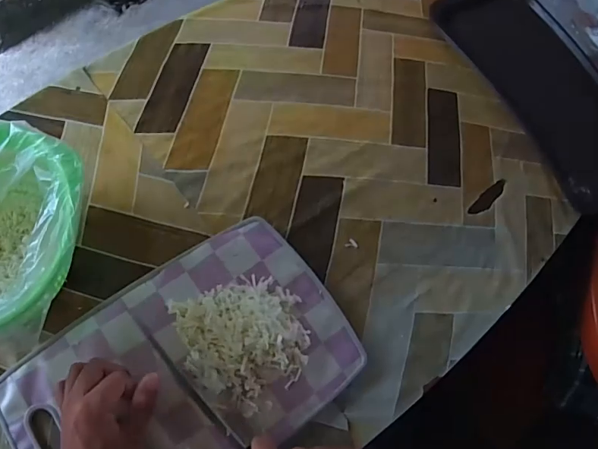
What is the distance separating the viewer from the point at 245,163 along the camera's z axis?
55.7 centimetres

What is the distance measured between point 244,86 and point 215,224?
0.207m

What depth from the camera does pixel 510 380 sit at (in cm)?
99.9

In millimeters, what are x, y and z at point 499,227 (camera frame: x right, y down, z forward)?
(278, 1, 597)

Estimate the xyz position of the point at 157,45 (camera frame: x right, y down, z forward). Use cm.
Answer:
(-18.9, -26.1, 61.8)

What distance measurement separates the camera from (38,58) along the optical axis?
5.916 ft

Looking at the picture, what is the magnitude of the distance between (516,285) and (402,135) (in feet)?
0.812

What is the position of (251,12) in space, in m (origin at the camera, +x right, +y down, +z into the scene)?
(-0.056, -0.326, 0.672)

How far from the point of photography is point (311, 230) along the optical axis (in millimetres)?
536

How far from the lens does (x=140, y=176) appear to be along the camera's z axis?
20.84 inches

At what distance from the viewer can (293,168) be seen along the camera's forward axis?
0.568m

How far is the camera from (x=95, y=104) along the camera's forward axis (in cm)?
56.2

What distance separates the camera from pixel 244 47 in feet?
2.086

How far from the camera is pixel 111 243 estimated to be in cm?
48.7
